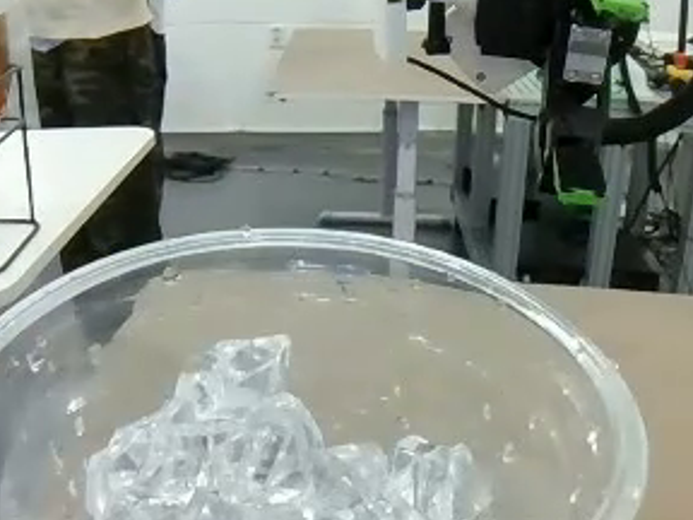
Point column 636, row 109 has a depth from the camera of 2127 millimetres.
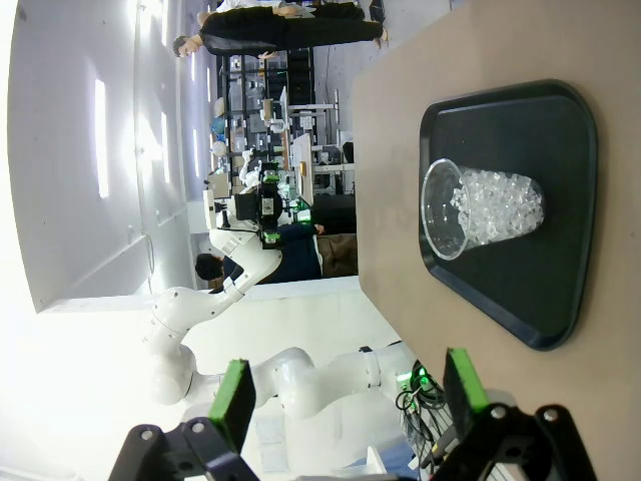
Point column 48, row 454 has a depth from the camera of 1087 millimetres.
